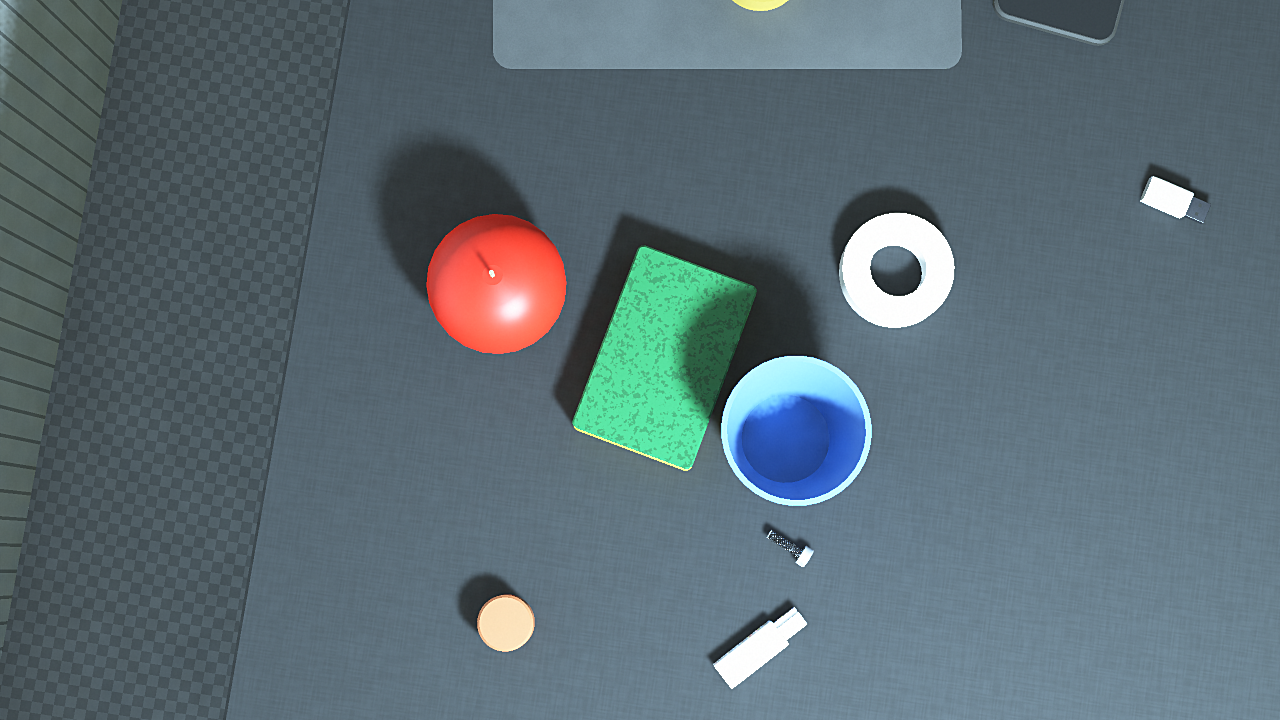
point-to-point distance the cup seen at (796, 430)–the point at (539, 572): 166 millimeters
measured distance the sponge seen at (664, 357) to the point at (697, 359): 18 millimeters
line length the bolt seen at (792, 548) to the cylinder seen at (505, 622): 166 millimeters
